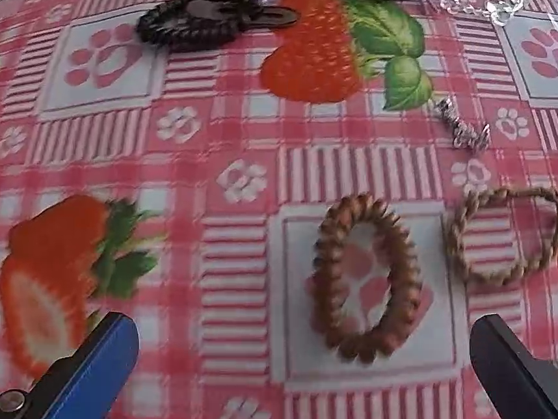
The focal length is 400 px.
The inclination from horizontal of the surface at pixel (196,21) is 7°.
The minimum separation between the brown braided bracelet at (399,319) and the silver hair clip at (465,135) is 48 millimeters.
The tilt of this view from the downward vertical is 18°.
